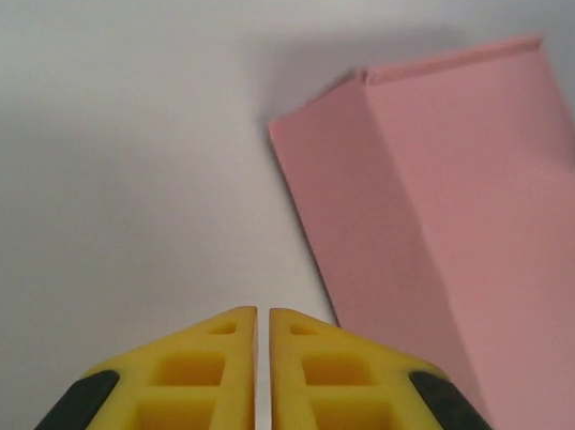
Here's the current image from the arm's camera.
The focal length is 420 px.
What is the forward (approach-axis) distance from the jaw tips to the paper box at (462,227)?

35 millimeters.

